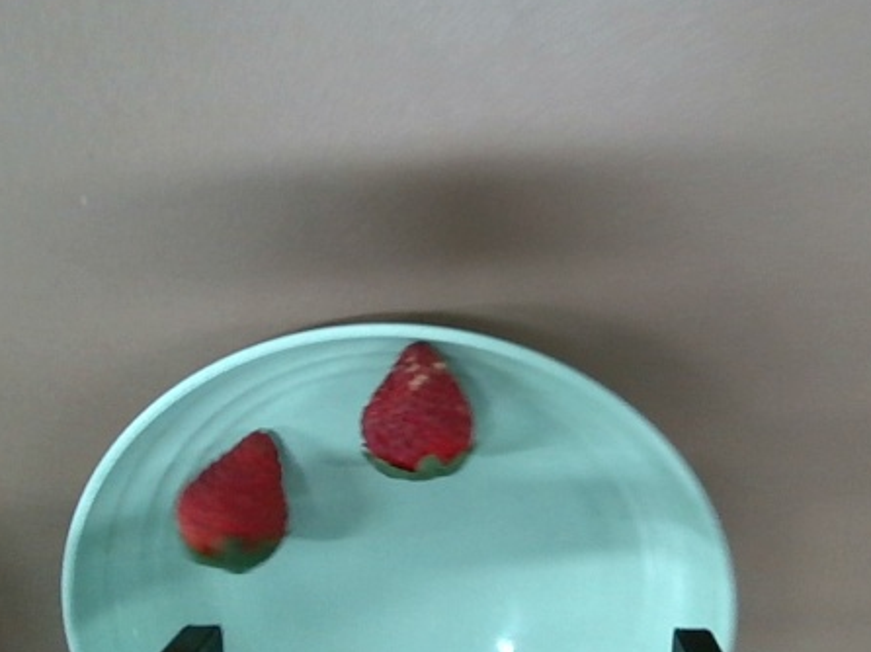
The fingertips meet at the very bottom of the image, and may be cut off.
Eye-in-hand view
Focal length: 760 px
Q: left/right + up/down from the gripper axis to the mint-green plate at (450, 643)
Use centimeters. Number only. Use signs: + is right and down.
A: -0.6, 4.1
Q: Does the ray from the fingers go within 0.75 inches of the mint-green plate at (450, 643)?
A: No
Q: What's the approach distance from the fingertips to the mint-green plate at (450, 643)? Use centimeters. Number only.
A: 8.5
